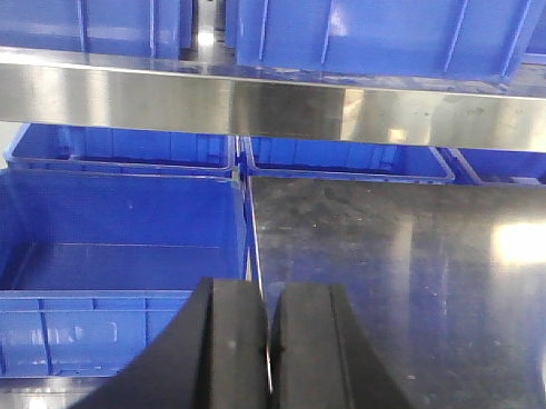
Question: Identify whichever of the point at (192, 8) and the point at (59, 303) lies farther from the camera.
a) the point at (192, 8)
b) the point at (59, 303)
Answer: b) the point at (59, 303)

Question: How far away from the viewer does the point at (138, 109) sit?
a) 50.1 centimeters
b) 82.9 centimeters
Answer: a) 50.1 centimeters

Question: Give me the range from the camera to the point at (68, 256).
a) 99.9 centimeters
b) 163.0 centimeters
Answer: a) 99.9 centimeters

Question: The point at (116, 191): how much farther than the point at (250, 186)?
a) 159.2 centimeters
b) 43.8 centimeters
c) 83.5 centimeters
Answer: b) 43.8 centimeters

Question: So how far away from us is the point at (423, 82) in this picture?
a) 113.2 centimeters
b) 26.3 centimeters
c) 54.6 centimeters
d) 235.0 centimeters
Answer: c) 54.6 centimeters

